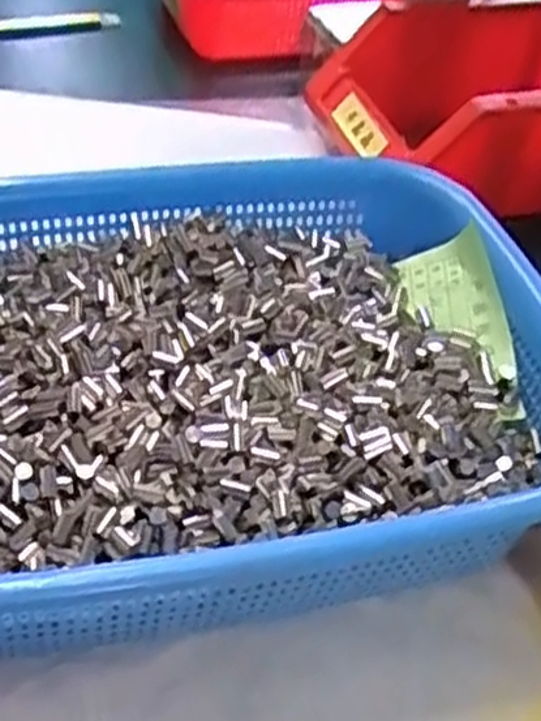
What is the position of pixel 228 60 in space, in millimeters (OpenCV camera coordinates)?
(-30, -199, 662)

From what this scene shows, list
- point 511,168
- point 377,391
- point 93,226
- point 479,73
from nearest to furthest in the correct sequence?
1. point 377,391
2. point 93,226
3. point 511,168
4. point 479,73

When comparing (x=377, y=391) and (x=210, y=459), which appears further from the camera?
(x=377, y=391)

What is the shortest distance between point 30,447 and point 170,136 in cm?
29.4

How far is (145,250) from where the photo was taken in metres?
0.41

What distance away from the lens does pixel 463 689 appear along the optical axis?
1.077 feet

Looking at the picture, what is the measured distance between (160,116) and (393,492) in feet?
1.04

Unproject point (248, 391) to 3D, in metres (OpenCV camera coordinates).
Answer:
(-0.009, 0.013, 0.360)

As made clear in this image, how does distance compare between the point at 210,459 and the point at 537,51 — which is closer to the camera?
the point at 210,459

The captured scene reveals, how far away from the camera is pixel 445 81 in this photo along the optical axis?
22.67 inches

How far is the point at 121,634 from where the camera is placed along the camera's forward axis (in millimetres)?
313

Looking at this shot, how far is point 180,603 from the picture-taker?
0.30 metres

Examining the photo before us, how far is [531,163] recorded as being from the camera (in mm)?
512

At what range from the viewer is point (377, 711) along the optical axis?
1.038 ft

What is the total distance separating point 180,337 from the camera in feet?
1.23

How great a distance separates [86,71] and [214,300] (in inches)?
16.58

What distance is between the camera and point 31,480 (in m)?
0.32

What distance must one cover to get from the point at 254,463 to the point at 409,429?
6.1cm

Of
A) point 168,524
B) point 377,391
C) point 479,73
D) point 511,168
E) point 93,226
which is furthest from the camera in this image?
point 479,73

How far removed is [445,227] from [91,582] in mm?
244

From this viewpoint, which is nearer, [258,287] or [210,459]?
[210,459]

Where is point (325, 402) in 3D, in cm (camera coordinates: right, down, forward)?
(2.0, 1.6, 35.8)
